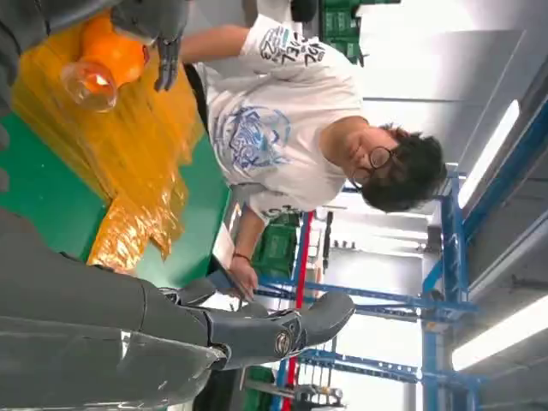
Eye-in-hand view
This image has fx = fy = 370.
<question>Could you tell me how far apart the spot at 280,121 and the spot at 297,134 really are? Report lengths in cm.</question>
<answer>5.0 cm</answer>
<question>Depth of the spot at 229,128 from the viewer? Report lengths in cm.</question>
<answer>90.3 cm</answer>
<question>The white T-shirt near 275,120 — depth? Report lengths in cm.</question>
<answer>87.4 cm</answer>
